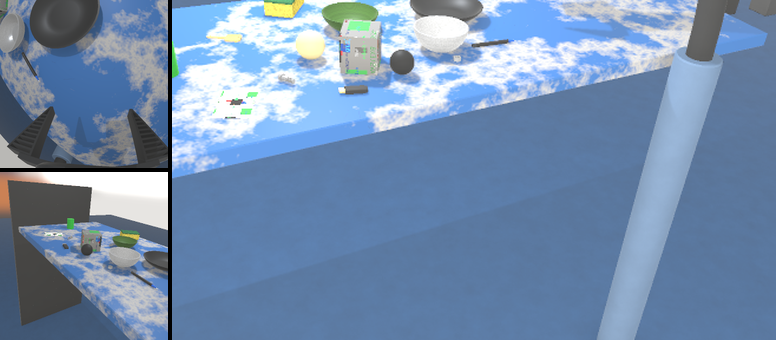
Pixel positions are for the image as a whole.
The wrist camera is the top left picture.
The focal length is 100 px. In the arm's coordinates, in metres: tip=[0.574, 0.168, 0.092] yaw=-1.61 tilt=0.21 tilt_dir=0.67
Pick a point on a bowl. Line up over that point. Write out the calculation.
Bowl: pixel (64, 13)
Where the gripper would land: (99, 85)
Error right in the image ~ -0.075 m
Error up in the image ~ 0.153 m
Image right, in the arm's axes = (cos(yaw), sin(yaw)) = (cos(-1.61), sin(-1.61)) = (-0.039, -0.999)
Image up, in the arm's axes = (-sin(yaw), cos(yaw)) = (0.999, -0.039)
Move = error right * image right + error up * image up = -0.075 * (-0.039, -0.999) + 0.153 * (0.999, -0.039) = (0.156, 0.069) m
New position = tip + move = (0.574, 0.168) + (0.156, 0.069) = (0.730, 0.237) m
Distance to move = sqrt(0.156**2 + 0.069**2) = 0.171 m
Lined up before moving (within 0.02 m)? 0.171 >= 0.02, so no
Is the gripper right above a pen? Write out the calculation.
Pen: pixel (30, 65)
Where the gripper would land: (99, 85)
Error right in the image ~ -0.175 m
Error up in the image ~ 0.042 m
Image right, in the arm's axes = (cos(yaw), sin(yaw)) = (cos(-1.61), sin(-1.61)) = (-0.039, -0.999)
Image up, in the arm's axes = (-sin(yaw), cos(yaw)) = (0.999, -0.039)
Move = error right * image right + error up * image up = -0.175 * (-0.039, -0.999) + 0.042 * (0.999, -0.039) = (0.049, 0.173) m
New position = tip + move = (0.574, 0.168) + (0.049, 0.173) = (0.623, 0.341) m
Distance to move = sqrt(0.049**2 + 0.173**2) = 0.180 m
Lined up (within 0.02 m)? 0.180 >= 0.02, so no
